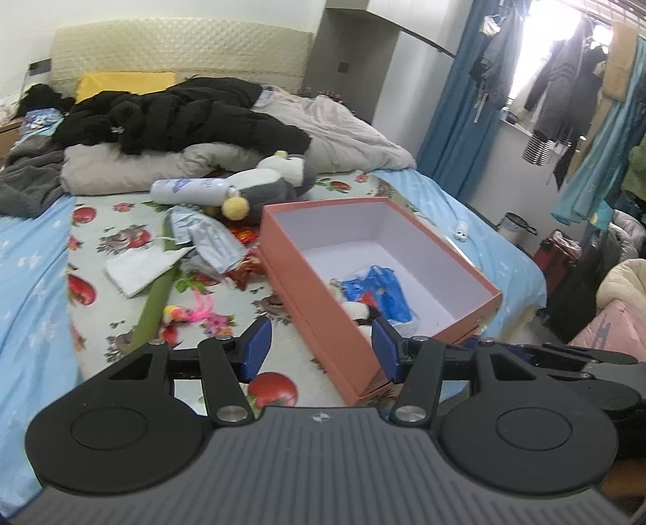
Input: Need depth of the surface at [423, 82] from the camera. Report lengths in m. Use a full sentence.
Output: The surface at [423, 82] has a depth from the camera of 2.151 m.
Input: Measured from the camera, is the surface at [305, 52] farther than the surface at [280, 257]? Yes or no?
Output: Yes.
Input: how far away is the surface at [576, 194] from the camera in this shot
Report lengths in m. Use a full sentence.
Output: The surface at [576, 194] has a depth from the camera of 1.061 m.
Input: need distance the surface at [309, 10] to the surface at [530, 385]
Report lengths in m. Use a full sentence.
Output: From the surface at [309, 10] to the surface at [530, 385] it is 2.577 m.
